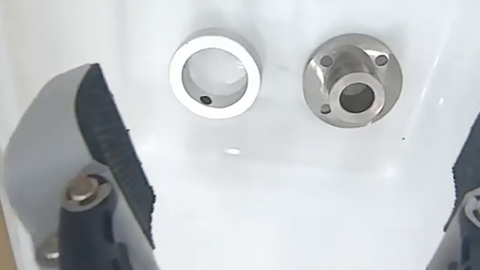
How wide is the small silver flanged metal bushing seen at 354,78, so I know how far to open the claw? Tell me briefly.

55 mm wide.

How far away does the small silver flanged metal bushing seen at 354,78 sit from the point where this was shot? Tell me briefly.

207 mm from the camera.

